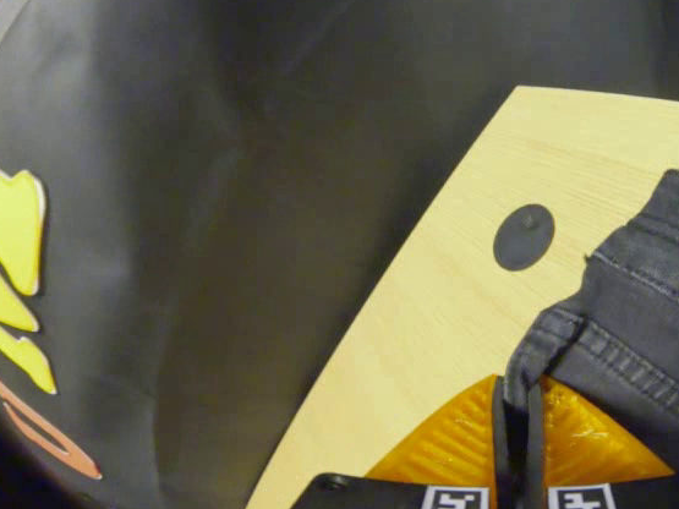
(1) Give the depth of the point at column 378, row 351 relative to the camera.
Solution: About 15.5 inches.
(2) What's the range from the camera to the point at column 261, row 459?
Solution: About 22.6 inches.
(3) Compared to the point at column 482, row 425, how much farther from the lens is the point at column 327, row 204?
Solution: About 12.5 inches.
(4) Report the point-to-point distance between the point at column 568, row 459 and the point at column 327, row 204.
Solution: About 14.5 inches.
(5) What's the as-the-crow-flies distance from the point at column 482, row 425 to the point at column 581, row 203?
Solution: About 8.2 inches.
(6) camera to the point at column 317, row 255 distance pls
Solution: About 17.5 inches.
